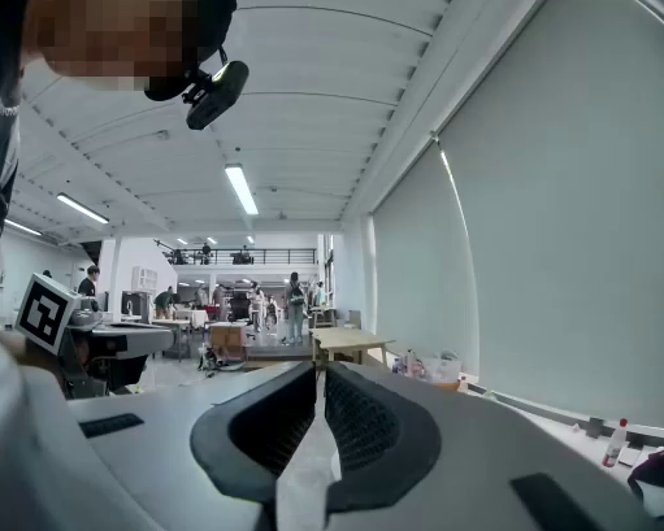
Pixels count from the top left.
Checking: how far is point 168,248 from my camera right now?
5.22 m.
In terms of distance from the camera, does point 296,190 exceed point 302,240? Answer yes or no.
No
From this vantage point, how far off is point 495,277?
Roughly 1.07 m.
Point 168,248 is how far from point 495,277?
About 7.67 m, straight-line.
